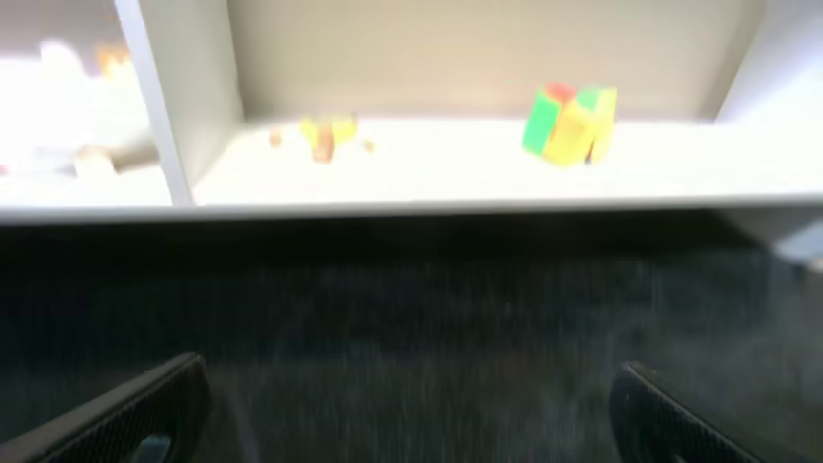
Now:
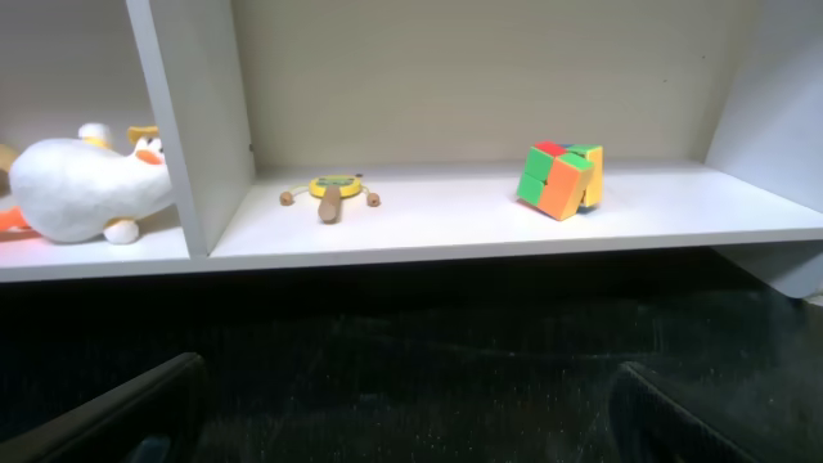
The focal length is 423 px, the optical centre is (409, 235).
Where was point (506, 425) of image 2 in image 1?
[500, 378]
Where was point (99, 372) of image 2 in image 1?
[78, 316]
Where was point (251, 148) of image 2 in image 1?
[237, 85]
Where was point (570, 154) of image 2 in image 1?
[581, 97]
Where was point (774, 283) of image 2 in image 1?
[776, 244]
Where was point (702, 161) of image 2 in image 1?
[713, 116]
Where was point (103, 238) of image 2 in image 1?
[73, 172]
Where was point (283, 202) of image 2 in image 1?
[272, 142]
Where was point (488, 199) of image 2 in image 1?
[489, 148]
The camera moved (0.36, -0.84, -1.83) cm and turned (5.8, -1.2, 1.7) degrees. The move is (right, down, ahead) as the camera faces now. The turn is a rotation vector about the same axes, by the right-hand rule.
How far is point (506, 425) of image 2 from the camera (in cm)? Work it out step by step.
Match in image 1: (500, 378)
Lens distortion: small
Without the rotation = (500, 378) rotated by (-5.8, 1.2, -1.7) degrees = (518, 425)
Parallax in x = 518 − 506 = 12 px
Pixels from centre = 518 − 409 = 109 px
Depth = (focal length × move right − pixels from centre × move ahead) ÷ parallax = (423 × 0.36 − 109 × (-1.83)) ÷ 12 = (152.28 − (-199.47)) ÷ 12 = 351.75 ÷ 12 = 29.3 cm
